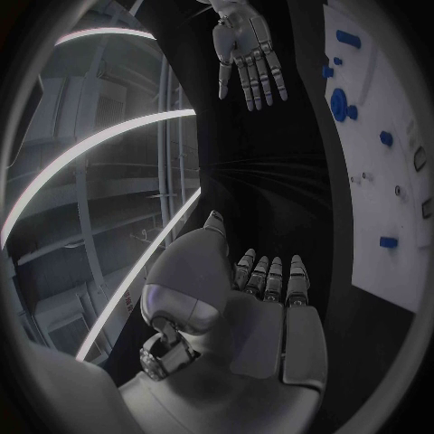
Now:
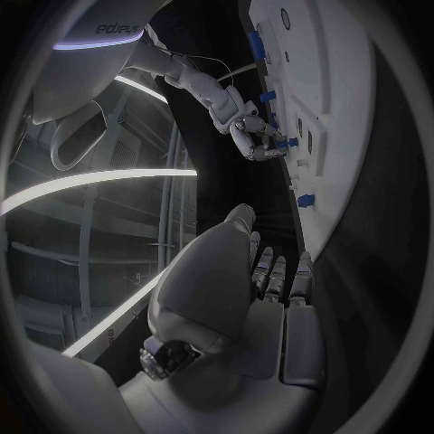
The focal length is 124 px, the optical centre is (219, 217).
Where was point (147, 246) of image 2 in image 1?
[149, 199]
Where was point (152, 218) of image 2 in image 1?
[150, 169]
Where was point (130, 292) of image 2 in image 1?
[138, 249]
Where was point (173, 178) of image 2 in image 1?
[167, 122]
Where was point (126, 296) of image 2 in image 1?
[134, 254]
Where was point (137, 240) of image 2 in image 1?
[138, 196]
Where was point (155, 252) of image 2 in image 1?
[157, 204]
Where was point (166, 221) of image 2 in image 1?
[165, 168]
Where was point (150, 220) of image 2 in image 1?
[148, 171]
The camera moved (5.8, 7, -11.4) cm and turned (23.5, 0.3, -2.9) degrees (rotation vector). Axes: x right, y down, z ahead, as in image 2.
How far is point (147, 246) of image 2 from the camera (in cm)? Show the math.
Match in image 1: (149, 199)
Lens distortion: too large to triangulate
Depth by eye ≈ 213.6 cm
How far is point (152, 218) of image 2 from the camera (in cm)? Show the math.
Match in image 1: (150, 169)
Lens distortion: too large to triangulate
Depth by eye ≈ 229.3 cm
